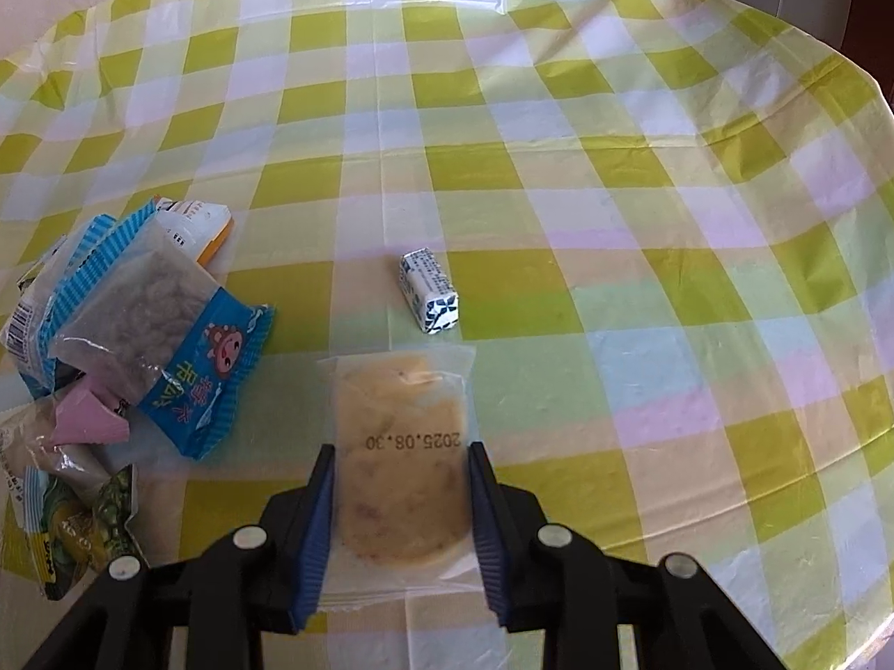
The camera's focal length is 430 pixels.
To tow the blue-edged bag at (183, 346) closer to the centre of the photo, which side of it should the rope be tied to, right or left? Right
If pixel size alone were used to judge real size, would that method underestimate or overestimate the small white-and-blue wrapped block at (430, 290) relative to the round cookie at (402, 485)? Underestimate
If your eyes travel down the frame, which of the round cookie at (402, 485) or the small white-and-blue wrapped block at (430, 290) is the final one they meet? The round cookie
